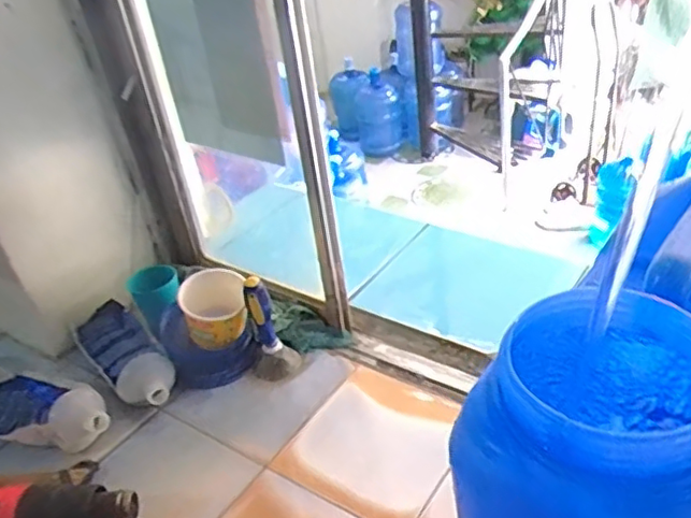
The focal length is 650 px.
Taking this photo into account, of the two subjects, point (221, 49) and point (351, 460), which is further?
point (221, 49)

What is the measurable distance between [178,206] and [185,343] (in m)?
0.219

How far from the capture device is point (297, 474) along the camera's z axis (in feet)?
2.653

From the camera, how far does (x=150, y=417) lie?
913 millimetres

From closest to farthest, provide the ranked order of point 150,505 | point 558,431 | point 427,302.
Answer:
point 558,431 < point 150,505 < point 427,302

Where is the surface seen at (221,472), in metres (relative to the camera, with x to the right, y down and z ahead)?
(-0.150, 0.261, 0.820)

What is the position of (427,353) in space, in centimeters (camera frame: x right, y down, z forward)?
(12.1, 13.9, 95.8)

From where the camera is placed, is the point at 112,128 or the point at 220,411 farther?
the point at 112,128

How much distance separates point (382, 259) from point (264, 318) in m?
0.281

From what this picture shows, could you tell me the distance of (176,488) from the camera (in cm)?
80.2

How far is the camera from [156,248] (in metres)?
1.109

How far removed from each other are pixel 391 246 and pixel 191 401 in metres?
0.414

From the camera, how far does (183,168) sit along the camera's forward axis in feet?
3.463

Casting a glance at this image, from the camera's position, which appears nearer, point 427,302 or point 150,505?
point 150,505

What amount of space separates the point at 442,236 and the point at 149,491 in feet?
2.098

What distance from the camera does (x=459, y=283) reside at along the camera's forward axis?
48.76 inches

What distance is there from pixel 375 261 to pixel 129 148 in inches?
16.82

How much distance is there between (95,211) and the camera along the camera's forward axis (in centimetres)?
102.9

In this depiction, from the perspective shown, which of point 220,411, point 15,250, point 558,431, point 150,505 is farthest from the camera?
point 15,250

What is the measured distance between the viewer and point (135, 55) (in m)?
0.909

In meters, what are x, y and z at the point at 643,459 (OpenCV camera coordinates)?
(0.134, 0.091, 0.286)

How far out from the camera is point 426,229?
114.9 cm

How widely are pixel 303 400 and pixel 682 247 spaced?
611mm
